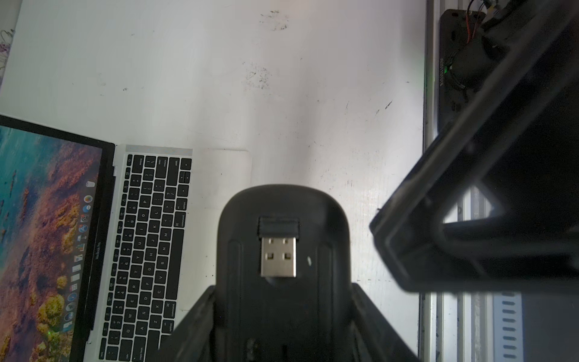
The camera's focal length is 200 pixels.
Which is further off, the spot at (102,151) or the spot at (264,217)?
Answer: the spot at (102,151)
what's the real distance the spot at (412,19) to the spot at (102,151)
Answer: 527 millimeters
What's the z-distance of the spot at (366,145) from the camera?
Answer: 318 millimeters
